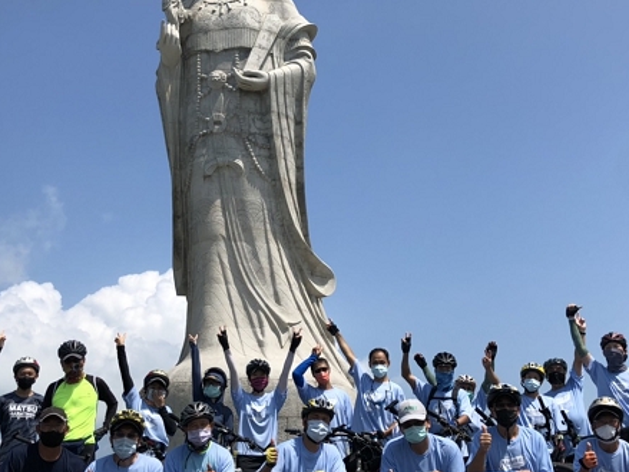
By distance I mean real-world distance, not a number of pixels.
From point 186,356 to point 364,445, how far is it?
6224 millimetres

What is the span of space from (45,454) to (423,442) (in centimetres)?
290

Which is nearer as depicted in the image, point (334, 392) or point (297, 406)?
point (334, 392)

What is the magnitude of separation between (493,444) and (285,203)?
8953 mm

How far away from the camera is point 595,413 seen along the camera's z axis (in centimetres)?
718

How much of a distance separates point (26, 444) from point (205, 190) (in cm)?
881

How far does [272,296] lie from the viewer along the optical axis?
15.2 metres

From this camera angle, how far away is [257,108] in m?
15.8

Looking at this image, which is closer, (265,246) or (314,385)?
(314,385)

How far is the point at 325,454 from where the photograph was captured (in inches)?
290

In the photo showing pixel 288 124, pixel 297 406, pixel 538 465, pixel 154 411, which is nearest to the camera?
pixel 538 465

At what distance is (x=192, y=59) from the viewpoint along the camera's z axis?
52.5ft

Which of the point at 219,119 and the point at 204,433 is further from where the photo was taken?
the point at 219,119

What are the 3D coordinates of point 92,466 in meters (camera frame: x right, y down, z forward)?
(-1.69, 1.76, 6.97)

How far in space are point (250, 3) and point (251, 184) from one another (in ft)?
11.0

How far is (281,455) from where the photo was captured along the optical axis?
730cm

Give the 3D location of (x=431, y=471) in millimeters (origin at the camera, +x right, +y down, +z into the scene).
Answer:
(913, 1826, 7124)

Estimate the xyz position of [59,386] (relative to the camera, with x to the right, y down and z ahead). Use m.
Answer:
(-2.33, 1.37, 8.32)

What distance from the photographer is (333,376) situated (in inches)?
559

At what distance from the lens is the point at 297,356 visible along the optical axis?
14.3m

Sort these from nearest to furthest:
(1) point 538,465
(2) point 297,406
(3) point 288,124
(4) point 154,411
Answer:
(1) point 538,465
(4) point 154,411
(2) point 297,406
(3) point 288,124

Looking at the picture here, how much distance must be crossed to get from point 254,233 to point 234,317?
156 centimetres

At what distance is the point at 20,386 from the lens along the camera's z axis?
837cm
